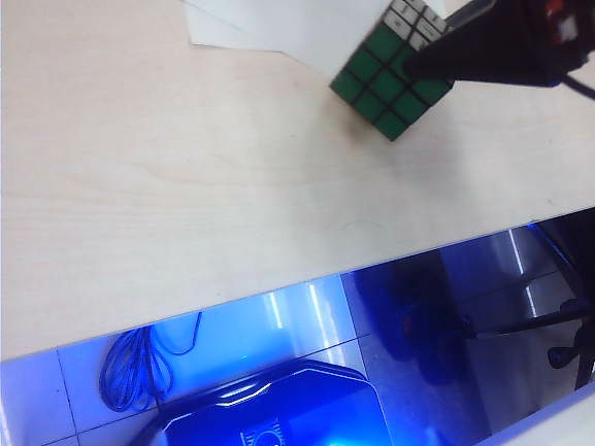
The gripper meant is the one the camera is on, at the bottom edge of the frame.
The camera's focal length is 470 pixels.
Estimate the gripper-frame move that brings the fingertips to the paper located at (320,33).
0.007 meters to the left, 0.051 meters up and 0.312 meters forward.

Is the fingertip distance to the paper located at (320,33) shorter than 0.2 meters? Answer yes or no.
No.

